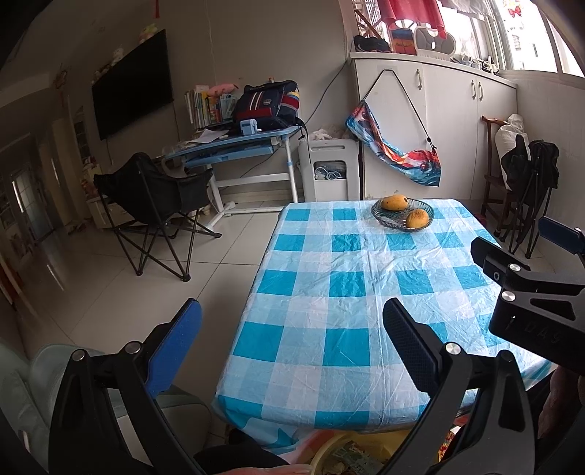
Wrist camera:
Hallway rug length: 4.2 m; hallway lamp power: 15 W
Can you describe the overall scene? This is an indoor room with a tiled floor and a cloth-covered table in the middle, with black gripper parts in the foreground. Behind the table are white cabinets and a desk with a bag and books on it. Various household items are stacked or hung around the room.
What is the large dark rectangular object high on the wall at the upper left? It looks like a flat-screen television mounted on the wall.
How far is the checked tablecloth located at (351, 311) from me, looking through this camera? 28.7cm
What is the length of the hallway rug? 4.2 m
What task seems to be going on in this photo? The black grippers seem to be held over a table, perhaps about to handle something at its near edge.
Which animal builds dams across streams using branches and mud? The beaver builds dams from branches and mud.
